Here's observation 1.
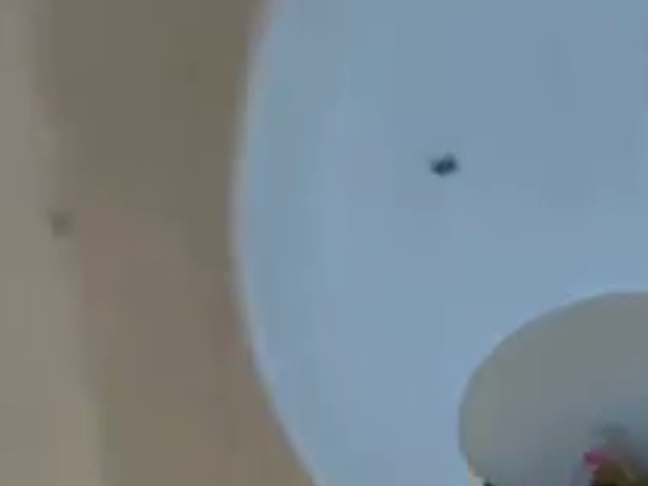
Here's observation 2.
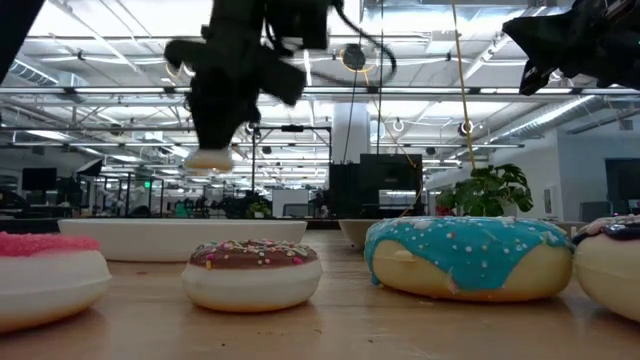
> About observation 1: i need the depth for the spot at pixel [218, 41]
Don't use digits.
eighteen centimetres
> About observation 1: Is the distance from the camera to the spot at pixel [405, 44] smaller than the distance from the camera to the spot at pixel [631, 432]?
no
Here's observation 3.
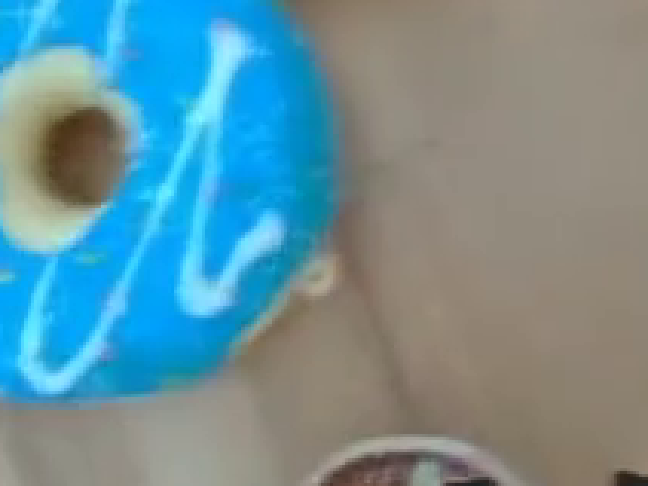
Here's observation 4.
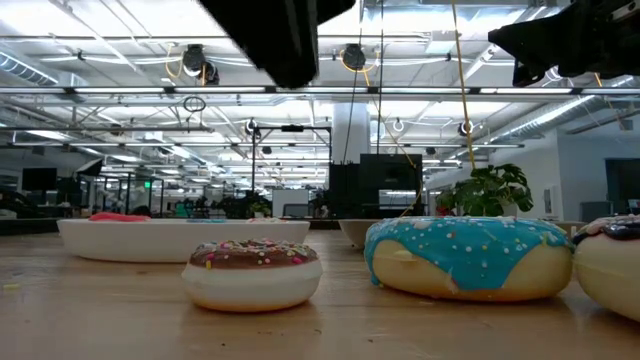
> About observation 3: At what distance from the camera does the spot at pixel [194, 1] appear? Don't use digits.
seventeen centimetres
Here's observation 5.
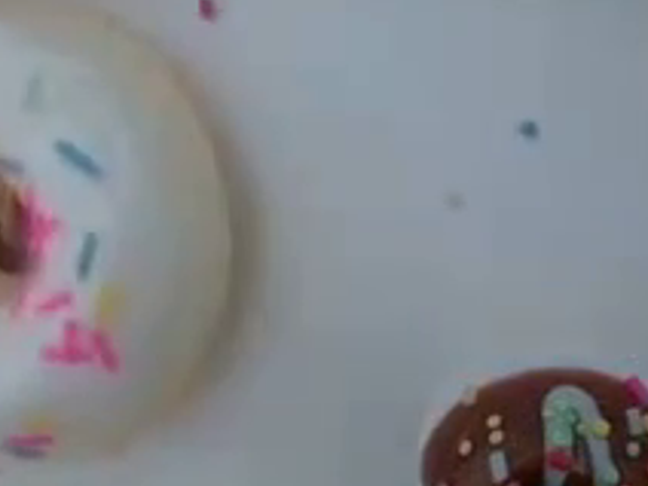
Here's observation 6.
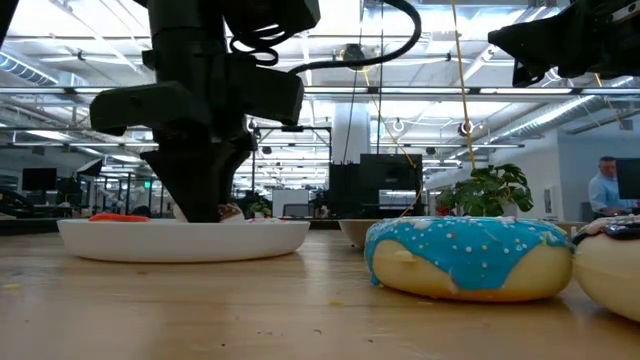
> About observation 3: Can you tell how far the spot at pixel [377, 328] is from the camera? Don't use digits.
twenty centimetres
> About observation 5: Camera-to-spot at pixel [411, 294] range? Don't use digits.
twelve centimetres
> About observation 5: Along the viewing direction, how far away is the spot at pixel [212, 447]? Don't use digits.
thirteen centimetres
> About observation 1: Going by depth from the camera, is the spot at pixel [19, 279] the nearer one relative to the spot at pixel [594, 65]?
no
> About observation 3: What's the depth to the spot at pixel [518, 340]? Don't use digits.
twenty centimetres
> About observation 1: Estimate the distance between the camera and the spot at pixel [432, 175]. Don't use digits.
seventeen centimetres
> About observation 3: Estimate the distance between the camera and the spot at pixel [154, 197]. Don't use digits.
seventeen centimetres
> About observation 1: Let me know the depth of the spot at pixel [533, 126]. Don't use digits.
sixteen centimetres
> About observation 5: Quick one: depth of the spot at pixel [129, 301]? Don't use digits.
eleven centimetres
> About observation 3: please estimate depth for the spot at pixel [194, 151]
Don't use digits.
seventeen centimetres
